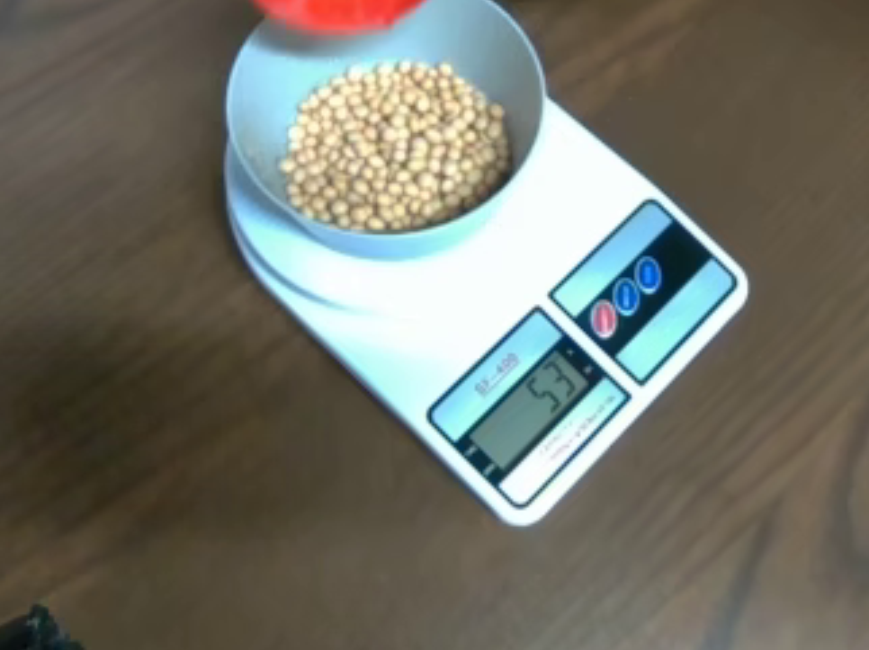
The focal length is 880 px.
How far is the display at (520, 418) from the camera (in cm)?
36.9
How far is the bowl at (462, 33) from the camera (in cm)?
33.3
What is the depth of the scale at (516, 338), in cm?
39.7
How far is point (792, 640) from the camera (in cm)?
35.2
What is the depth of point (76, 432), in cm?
36.7
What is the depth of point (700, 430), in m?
0.379
